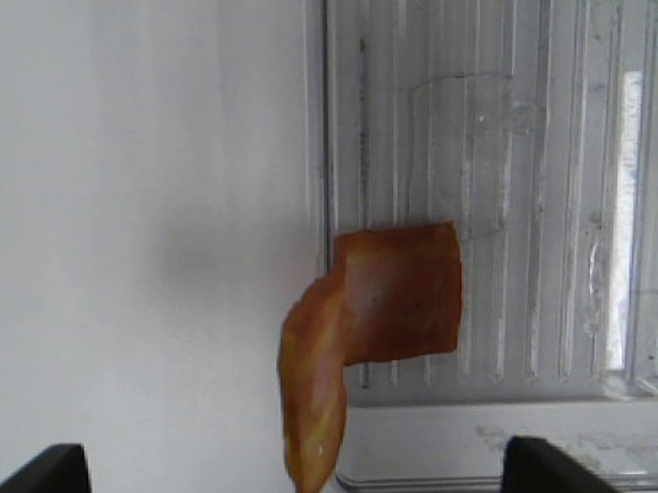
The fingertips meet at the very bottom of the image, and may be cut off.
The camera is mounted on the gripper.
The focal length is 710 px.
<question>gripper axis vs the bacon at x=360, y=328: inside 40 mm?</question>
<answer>yes</answer>
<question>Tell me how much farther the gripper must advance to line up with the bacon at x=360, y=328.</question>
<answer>0.108 m</answer>
